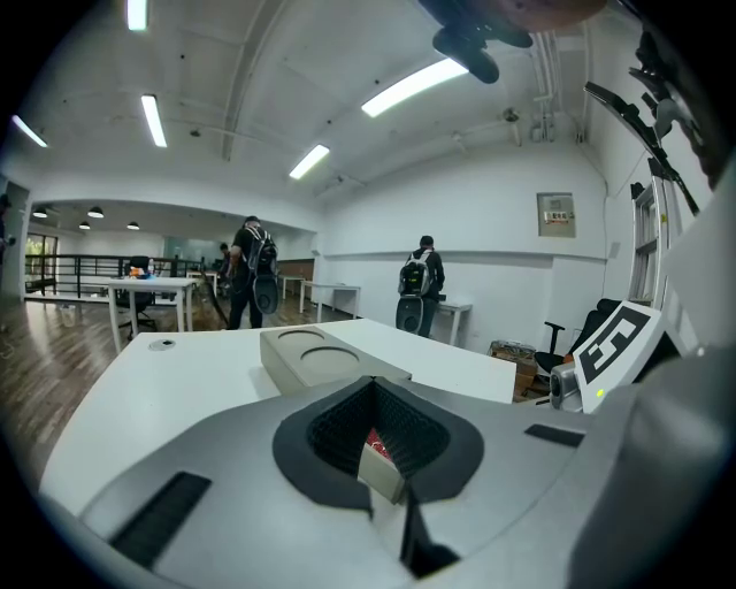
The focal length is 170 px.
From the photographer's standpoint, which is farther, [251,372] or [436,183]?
[436,183]

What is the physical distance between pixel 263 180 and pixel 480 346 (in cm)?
529.0

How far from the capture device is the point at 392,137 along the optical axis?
2.208 meters

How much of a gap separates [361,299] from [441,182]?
8.500ft

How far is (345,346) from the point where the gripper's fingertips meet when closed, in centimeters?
16.9

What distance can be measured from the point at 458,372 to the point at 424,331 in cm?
159.7

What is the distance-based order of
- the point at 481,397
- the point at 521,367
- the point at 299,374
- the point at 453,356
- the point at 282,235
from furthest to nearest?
the point at 282,235
the point at 521,367
the point at 453,356
the point at 481,397
the point at 299,374

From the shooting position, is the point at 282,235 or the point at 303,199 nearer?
the point at 303,199

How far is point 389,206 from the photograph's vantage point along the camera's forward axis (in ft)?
9.886

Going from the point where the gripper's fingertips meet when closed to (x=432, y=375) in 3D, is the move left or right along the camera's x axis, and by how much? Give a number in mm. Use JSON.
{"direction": "right", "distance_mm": 119}

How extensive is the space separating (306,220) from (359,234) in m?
1.687

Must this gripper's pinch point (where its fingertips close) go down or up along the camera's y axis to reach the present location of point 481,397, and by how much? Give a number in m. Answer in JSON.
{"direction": "down", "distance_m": 0.129}

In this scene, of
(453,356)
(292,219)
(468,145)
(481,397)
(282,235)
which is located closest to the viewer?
(481,397)

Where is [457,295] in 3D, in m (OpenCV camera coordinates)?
(1.211, 0.045, 2.285)

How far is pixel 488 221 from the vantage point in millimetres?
1906

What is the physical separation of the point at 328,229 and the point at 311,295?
6.400ft

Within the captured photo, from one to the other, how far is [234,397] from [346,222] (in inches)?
161.33

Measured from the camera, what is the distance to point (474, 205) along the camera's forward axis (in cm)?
201.0

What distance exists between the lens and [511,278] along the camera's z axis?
1792 mm

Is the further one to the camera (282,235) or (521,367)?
(282,235)

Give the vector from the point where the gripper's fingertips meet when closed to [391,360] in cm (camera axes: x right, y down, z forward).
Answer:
(4.1, 10.6, 27.4)

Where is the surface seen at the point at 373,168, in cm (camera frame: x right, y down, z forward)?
(5.4, -236.7, 292.9)

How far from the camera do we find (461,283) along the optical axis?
2.236m

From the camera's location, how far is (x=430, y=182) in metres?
2.431

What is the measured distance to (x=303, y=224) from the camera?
4182mm

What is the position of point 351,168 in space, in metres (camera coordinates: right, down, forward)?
(-0.391, -2.540, 3.133)

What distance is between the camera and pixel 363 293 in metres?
3.566
